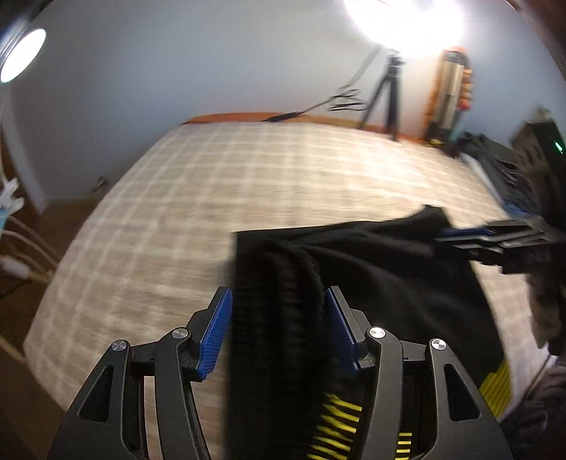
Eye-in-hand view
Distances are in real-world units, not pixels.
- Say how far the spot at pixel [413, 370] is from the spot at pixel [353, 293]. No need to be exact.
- 105 mm
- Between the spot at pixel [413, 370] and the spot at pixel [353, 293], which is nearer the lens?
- the spot at pixel [413, 370]
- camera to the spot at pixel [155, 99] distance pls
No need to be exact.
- 434 mm
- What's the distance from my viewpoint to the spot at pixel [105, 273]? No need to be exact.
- 175 mm
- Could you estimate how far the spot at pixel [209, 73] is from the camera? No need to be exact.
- 396 mm
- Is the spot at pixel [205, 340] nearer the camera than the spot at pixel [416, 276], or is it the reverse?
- the spot at pixel [205, 340]
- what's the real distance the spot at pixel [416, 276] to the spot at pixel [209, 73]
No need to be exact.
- 572 mm
